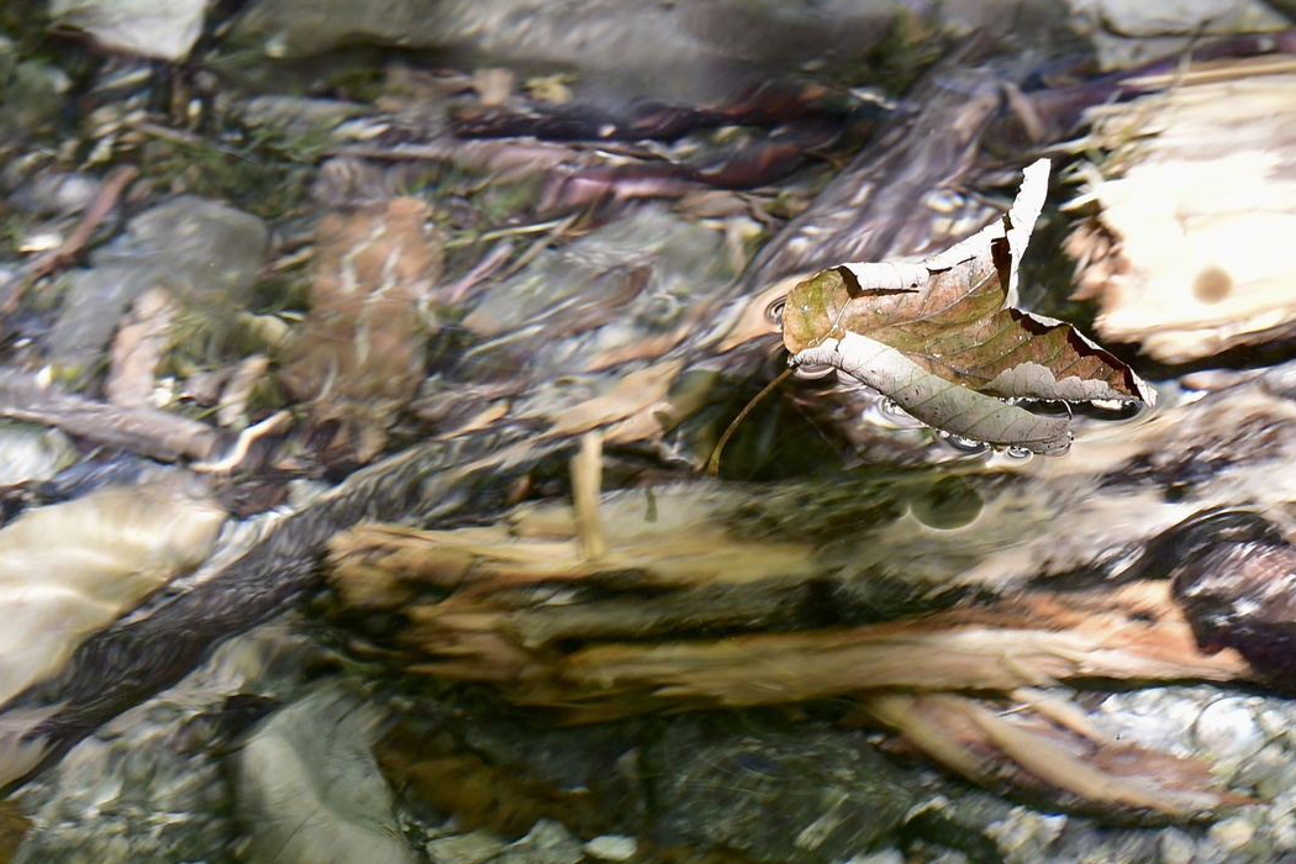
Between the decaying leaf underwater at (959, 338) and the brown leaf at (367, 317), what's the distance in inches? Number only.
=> 5.1
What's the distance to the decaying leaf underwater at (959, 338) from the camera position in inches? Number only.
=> 13.3
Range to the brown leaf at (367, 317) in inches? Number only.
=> 14.4
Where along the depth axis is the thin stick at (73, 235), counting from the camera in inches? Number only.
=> 14.7
